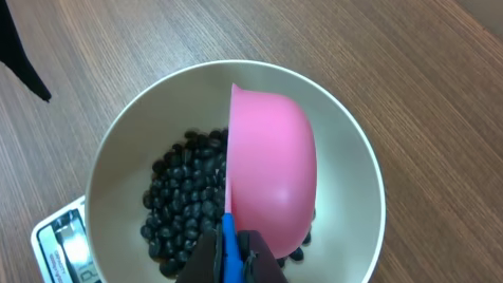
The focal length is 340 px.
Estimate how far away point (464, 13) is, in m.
0.36
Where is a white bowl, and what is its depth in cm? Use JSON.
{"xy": [184, 102], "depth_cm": 24.3}
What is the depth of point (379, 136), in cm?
31.0
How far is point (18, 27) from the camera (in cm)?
37.2
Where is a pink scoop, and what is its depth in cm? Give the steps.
Position in the image: (271, 144)
Edge pixels: (227, 169), (315, 173)
Size in pixels = sqrt((315 - 227)^2 + (173 - 169)^2) = 88 px
Actual size: about 3.4 cm
Depth = focal length * actual size / size in pixels = 340 * 3.4 / 88 = 13.1 cm
